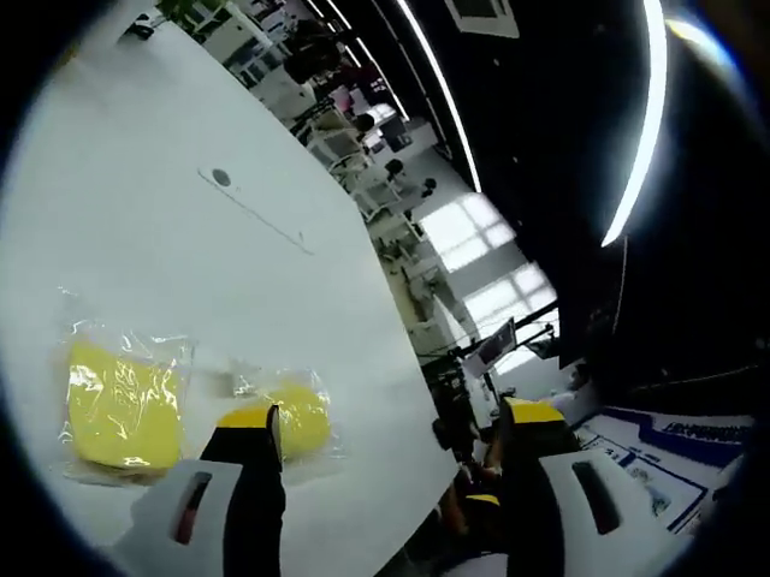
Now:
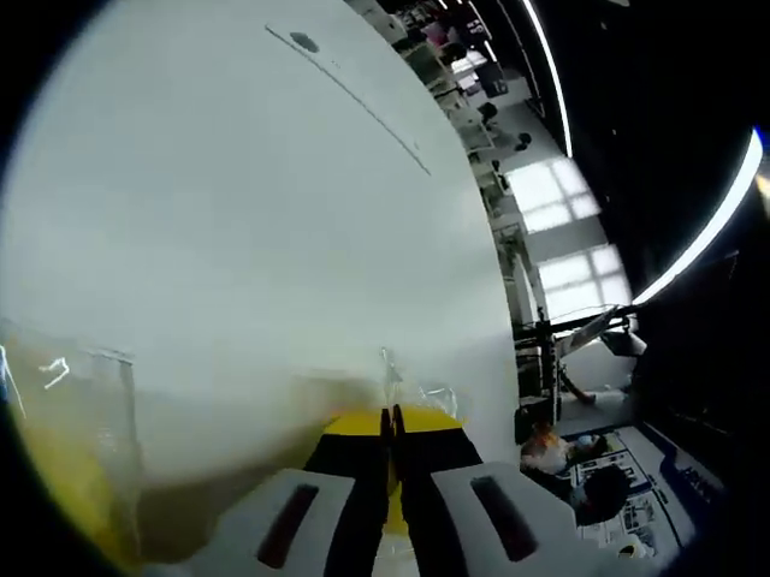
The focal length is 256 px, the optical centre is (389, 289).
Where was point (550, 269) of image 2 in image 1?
[476, 300]
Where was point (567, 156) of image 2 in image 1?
[476, 192]
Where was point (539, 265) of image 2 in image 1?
[465, 298]
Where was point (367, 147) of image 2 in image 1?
[265, 253]
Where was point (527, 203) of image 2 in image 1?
[443, 244]
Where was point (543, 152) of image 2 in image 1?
[452, 192]
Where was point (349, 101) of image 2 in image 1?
[253, 221]
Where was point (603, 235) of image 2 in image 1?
[522, 256]
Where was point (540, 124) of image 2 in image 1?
[449, 166]
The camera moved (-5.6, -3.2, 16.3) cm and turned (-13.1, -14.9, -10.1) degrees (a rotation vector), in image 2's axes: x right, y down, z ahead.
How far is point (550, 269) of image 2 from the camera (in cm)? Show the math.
Match in image 1: (476, 300)
Lens distortion: too large to triangulate
Depth ≈ 404.2 cm
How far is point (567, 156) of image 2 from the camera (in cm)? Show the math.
Match in image 1: (476, 192)
Lens distortion: too large to triangulate
Depth ≈ 403.4 cm
